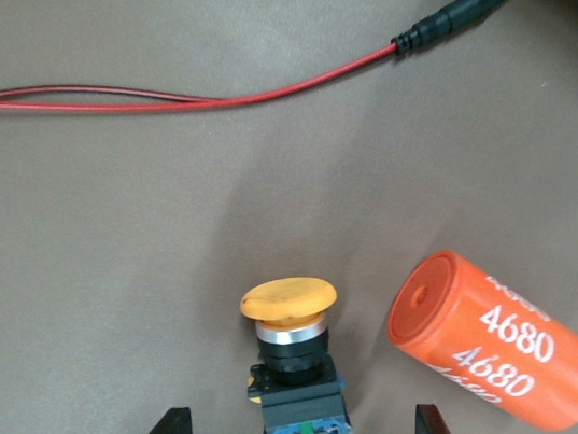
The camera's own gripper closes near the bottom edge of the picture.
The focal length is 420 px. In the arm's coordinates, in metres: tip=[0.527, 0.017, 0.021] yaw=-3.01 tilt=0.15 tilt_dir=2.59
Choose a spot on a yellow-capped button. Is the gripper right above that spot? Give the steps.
Yellow-capped button: at (291, 302)
Going straight down, the gripper lands at: (305, 414)
Gap right in the picture ≈ -0.004 m
Gap up in the picture ≈ 0.047 m
Picture right, in the arm's axes = (cos(yaw), sin(yaw)) = (cos(-3.01), sin(-3.01)) = (-0.991, -0.131)
Picture up, in the arm's axes = (-sin(yaw), cos(yaw)) = (0.131, -0.991)
Move = gap right × picture right + gap up × picture up = -0.004 × (-0.991, -0.131) + 0.047 × (0.131, -0.991) = (0.010, -0.046) m
Goal = tip + move = (0.527, 0.017) + (0.010, -0.046) = (0.537, -0.029) m
Length of the move = √(0.010² + (-0.046)²) = 0.047 m
Lined up (within 0.02 m)? 0.047 ≥ 0.02, so no
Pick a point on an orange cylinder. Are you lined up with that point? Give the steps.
Orange cylinder: at (455, 320)
Going straight down, the gripper lands at: (305, 414)
Gap right in the picture ≈ 0.056 m
Gap up in the picture ≈ 0.041 m
Picture right, in the arm's axes = (cos(yaw), sin(yaw)) = (cos(-3.01), sin(-3.01)) = (-0.991, -0.131)
Picture up, in the arm's axes = (-sin(yaw), cos(yaw)) = (0.131, -0.991)
Move = gap right × picture right + gap up × picture up = 0.056 × (-0.991, -0.131) + 0.041 × (0.131, -0.991) = (-0.050, -0.048) m
Goal = tip + move = (0.527, 0.017) + (-0.050, -0.048) = (0.477, -0.031) m
Length of the move = √((-0.050)² + (-0.048)²) = 0.069 m
Lined up (within 0.02 m)? 0.069 ≥ 0.02, so no
